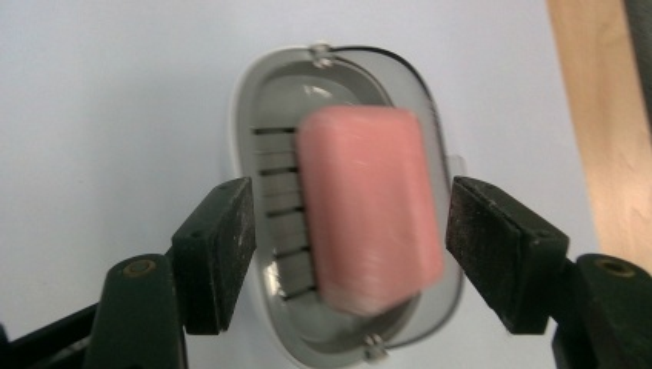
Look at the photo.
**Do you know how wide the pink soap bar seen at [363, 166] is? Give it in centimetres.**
Just about 4.9 cm.

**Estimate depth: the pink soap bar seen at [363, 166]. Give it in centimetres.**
Somewhere near 12.1 cm.

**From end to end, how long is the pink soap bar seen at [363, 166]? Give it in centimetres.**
I'd guess 7.5 cm.

